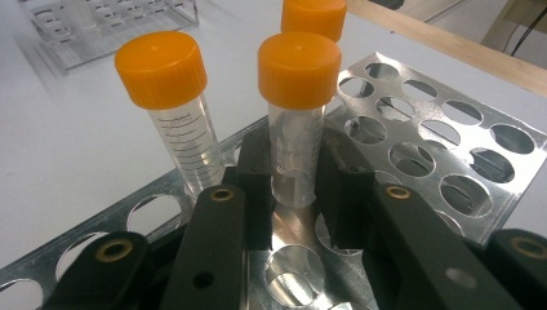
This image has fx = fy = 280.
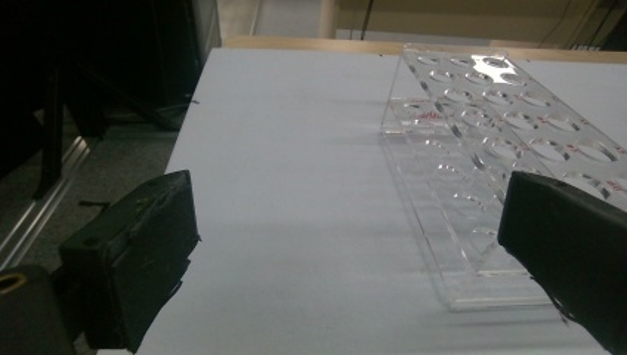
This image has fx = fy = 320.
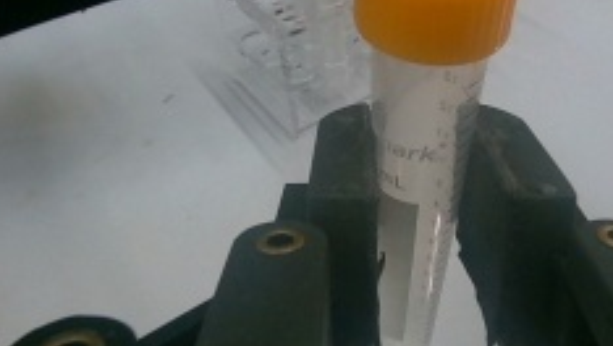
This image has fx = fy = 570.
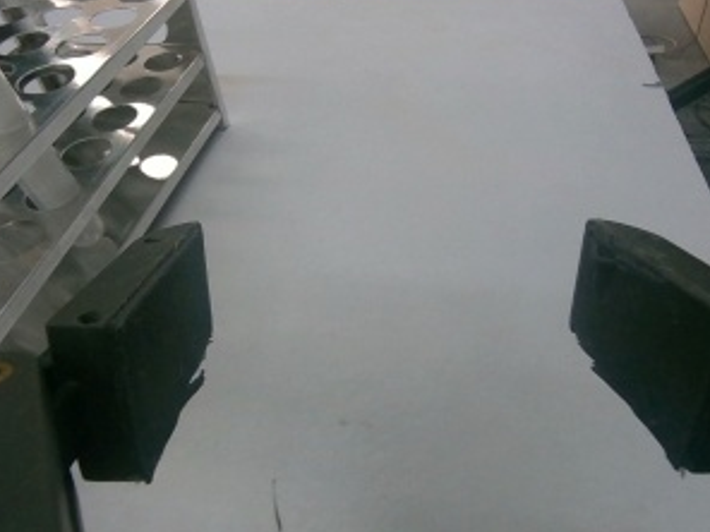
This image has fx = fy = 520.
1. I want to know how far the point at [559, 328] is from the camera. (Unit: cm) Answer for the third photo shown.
Close to 7.5 centimeters.
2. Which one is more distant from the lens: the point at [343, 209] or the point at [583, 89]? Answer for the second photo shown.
That's the point at [583, 89].
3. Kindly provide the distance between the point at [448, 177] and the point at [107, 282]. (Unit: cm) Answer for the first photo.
I get 12.2 centimeters.
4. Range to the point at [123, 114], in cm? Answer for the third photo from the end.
Looks like 136.7 centimeters.
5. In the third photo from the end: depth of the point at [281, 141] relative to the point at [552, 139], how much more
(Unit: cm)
9.9 centimeters.
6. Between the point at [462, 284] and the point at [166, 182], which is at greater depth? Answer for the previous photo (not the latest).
The point at [166, 182] sits farther back.
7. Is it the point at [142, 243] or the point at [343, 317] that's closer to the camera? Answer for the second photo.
The point at [142, 243], by the look of it.
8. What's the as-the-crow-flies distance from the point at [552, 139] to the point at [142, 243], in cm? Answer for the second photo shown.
Around 17.7 centimeters.
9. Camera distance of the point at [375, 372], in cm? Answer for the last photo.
Looks like 18.1 centimeters.
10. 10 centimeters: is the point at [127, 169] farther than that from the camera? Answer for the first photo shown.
yes
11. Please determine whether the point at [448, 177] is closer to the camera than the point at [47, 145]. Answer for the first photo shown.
yes
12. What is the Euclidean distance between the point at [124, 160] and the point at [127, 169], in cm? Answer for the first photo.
It's about 0.9 centimeters.
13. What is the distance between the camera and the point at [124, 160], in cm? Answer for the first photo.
Roughly 20.8 centimeters.
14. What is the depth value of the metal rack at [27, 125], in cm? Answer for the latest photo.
Depth: 15.7 centimeters.
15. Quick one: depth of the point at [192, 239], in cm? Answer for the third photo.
29.5 centimeters from the camera.
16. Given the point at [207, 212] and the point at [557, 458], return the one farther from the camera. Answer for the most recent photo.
It's the point at [207, 212].
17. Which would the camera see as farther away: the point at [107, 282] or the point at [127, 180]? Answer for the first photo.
It's the point at [127, 180].
